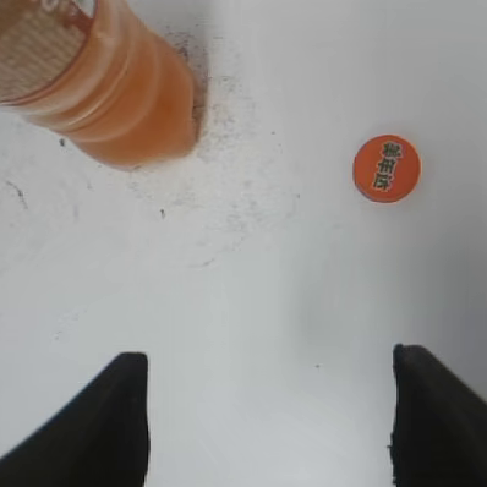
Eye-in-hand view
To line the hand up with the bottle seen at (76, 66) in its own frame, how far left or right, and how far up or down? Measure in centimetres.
You'd move 5.8 cm left and 5.4 cm up.
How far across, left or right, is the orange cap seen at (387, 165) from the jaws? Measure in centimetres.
That's 5.3 cm right.
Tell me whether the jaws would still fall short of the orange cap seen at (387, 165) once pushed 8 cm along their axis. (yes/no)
Yes.
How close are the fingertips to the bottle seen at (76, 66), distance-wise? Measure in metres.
0.124 m.
